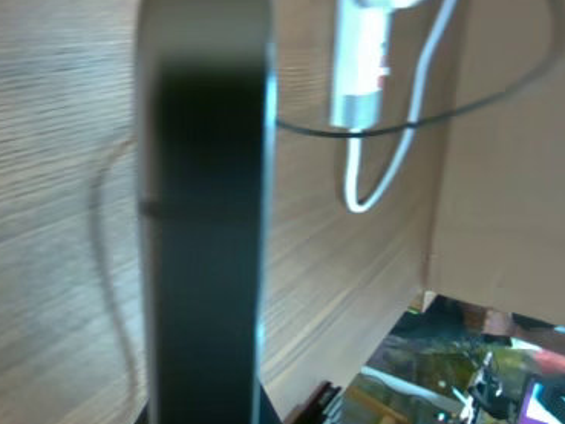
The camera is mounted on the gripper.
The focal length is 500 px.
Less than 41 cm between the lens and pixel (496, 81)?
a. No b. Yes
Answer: a. No
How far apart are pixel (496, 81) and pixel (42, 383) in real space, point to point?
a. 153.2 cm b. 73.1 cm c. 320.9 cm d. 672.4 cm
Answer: b. 73.1 cm
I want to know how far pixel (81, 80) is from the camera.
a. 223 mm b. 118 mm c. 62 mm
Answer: a. 223 mm
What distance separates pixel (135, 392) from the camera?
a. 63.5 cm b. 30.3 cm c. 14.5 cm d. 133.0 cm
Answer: b. 30.3 cm
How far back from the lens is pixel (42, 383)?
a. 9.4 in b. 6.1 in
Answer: a. 9.4 in
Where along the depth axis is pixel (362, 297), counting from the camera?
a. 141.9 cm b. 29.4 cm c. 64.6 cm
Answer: c. 64.6 cm
